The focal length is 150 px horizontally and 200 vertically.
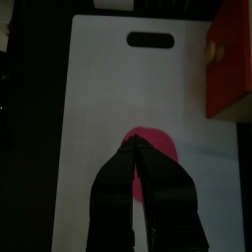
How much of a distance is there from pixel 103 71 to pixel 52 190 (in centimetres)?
15.5

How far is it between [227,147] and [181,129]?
72 mm

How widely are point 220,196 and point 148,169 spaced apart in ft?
0.62

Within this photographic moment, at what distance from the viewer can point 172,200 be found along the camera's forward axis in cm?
7.1

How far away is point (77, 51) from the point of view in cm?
25.4

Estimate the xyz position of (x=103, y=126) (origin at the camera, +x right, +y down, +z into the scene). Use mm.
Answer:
(-33, 0, 233)

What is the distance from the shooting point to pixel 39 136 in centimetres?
23.6

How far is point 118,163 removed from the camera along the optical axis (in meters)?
0.09

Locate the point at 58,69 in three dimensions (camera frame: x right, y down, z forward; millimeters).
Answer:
(-111, -70, 253)

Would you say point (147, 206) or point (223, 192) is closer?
point (147, 206)

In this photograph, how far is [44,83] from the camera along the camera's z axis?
0.818ft

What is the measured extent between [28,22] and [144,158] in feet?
0.95

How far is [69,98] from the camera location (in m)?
0.24

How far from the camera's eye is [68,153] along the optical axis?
0.748ft

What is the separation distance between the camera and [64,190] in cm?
22.0

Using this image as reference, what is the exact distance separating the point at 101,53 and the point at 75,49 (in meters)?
0.04

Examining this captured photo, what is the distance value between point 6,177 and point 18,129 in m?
0.06

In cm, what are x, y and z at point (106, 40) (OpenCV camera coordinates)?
(-3.2, -10.6, 25.5)

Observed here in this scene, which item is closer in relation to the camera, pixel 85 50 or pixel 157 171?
pixel 157 171

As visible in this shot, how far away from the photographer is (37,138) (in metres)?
0.23

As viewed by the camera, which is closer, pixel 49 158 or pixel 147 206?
pixel 147 206
